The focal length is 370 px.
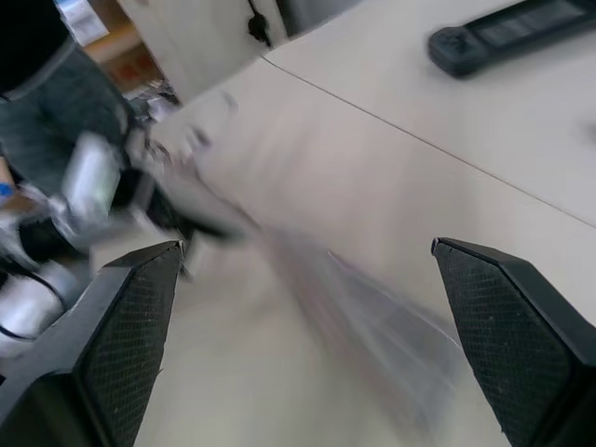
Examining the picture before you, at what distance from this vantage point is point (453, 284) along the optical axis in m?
0.09

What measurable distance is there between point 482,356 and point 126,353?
73 mm

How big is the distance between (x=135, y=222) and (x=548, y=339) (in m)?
0.26

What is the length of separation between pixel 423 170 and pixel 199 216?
8.75 inches

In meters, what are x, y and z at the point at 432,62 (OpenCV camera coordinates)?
(0.189, -0.217, 0.496)

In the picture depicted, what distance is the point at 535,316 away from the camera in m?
0.06

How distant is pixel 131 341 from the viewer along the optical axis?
2.74 inches

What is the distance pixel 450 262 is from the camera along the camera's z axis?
3.78 inches

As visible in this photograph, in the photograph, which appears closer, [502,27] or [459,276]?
[459,276]

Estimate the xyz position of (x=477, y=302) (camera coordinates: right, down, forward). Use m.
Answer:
(0.041, 0.018, 0.081)

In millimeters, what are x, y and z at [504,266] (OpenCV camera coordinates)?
(42, 9, 73)

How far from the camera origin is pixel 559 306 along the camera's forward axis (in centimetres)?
6.3

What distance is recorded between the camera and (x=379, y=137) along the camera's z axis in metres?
0.43

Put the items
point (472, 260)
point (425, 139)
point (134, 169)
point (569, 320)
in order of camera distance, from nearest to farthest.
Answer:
1. point (569, 320)
2. point (472, 260)
3. point (134, 169)
4. point (425, 139)

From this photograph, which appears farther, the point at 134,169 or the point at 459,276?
the point at 134,169

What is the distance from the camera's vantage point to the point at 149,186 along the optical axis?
266 mm

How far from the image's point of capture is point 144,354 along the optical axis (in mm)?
75

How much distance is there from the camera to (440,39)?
47.1 cm

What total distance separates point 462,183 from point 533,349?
0.30 metres

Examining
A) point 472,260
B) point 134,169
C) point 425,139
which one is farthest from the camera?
point 425,139

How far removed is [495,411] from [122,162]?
0.822 ft

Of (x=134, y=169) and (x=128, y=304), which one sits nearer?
(x=128, y=304)
